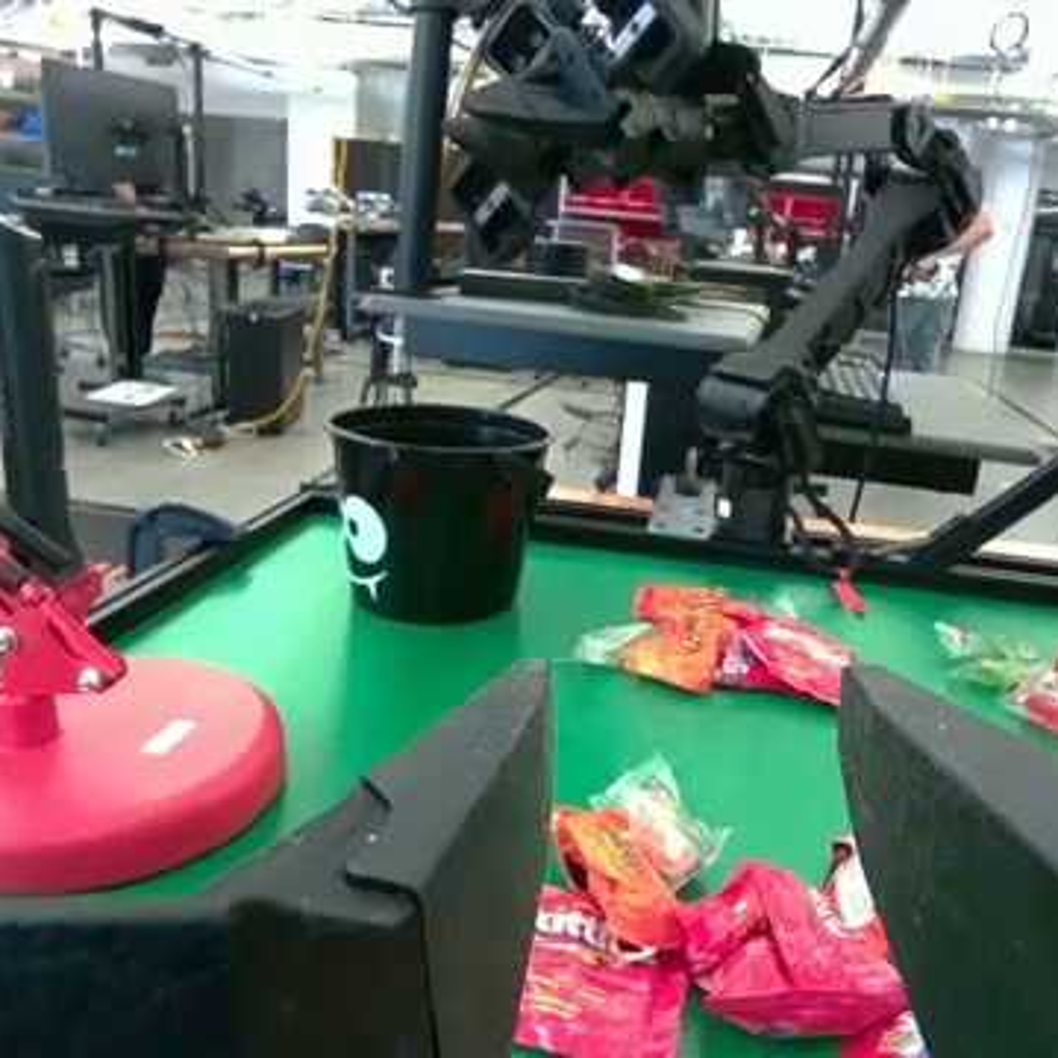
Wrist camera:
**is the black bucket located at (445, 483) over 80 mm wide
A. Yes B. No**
A. Yes

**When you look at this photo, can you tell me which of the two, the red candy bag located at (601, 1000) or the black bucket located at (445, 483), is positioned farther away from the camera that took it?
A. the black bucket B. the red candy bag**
A. the black bucket

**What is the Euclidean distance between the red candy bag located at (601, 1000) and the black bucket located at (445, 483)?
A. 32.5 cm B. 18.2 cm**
A. 32.5 cm

